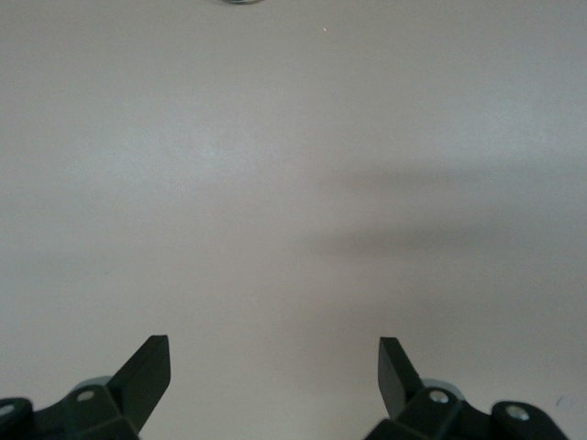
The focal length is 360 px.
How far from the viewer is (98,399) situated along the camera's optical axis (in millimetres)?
97

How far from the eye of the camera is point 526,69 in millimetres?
491

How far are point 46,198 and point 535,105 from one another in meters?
0.740

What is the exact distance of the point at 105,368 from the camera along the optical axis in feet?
2.085

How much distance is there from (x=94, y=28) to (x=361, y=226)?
19.17 inches

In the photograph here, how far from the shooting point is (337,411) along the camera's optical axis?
589mm

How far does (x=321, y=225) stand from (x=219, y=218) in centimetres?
15.6

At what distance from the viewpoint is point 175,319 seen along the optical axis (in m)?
0.577

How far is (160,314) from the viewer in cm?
57.7

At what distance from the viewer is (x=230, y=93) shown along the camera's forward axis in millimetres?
514

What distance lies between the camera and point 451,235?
0.534 m

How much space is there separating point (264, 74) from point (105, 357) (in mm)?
526

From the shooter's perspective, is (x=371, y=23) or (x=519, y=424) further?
(x=371, y=23)

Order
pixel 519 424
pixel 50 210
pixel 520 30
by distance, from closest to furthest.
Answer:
pixel 519 424, pixel 520 30, pixel 50 210

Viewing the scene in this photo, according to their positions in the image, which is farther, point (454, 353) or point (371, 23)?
point (454, 353)

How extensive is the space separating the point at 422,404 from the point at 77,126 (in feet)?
1.981

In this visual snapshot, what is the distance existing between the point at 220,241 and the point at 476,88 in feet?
1.424

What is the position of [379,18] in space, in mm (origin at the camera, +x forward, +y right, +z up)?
(494, 116, 288)

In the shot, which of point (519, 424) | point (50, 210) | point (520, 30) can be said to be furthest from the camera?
point (50, 210)

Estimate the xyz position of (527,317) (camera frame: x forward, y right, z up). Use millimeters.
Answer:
(551, 362, -145)

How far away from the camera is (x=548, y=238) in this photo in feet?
1.738

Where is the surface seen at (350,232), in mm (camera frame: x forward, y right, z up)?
(541, 83, -11)

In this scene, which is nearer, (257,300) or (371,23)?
(371,23)
